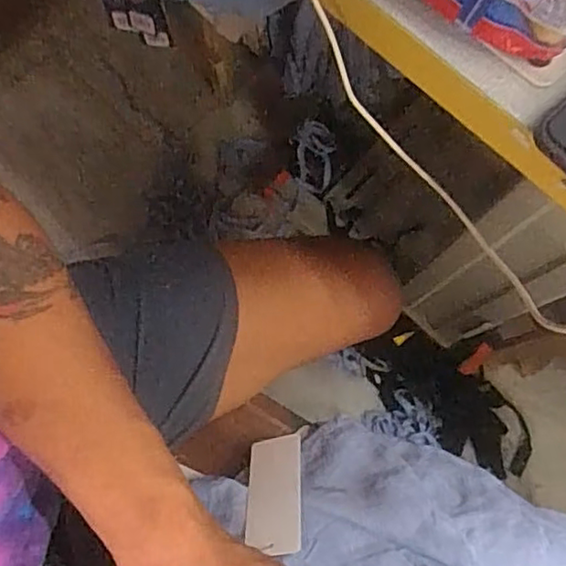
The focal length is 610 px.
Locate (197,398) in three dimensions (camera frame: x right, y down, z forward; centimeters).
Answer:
(-7.5, 10.1, 53.3)

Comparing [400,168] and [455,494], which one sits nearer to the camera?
[455,494]

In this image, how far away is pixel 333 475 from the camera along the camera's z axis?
20.44 inches

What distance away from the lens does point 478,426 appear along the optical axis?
102.5 centimetres

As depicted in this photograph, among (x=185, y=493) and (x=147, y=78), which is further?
(x=147, y=78)

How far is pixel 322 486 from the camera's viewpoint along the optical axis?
0.512 meters

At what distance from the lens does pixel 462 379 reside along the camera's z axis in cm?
101.3

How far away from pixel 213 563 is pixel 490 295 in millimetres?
537

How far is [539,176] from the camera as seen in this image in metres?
0.368

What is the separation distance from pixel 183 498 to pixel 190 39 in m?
0.857

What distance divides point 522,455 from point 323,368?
0.357m

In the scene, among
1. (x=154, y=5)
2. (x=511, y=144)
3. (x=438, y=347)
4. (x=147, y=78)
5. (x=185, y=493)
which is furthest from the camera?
(x=147, y=78)

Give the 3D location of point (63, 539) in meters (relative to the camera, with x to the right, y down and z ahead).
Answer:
(-0.145, 0.169, 0.401)

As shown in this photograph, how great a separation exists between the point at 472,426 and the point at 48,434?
2.778 ft

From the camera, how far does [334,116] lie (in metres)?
0.993

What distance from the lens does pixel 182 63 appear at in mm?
1059

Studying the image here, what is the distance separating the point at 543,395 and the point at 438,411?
0.172 meters

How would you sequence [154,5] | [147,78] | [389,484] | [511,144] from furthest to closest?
[147,78] > [154,5] > [389,484] > [511,144]

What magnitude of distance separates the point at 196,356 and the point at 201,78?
699mm

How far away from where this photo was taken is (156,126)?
1119 mm

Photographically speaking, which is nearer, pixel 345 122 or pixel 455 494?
pixel 455 494

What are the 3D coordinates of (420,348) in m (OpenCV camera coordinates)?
(0.220, 0.106, 0.993)

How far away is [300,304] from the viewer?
1.788ft
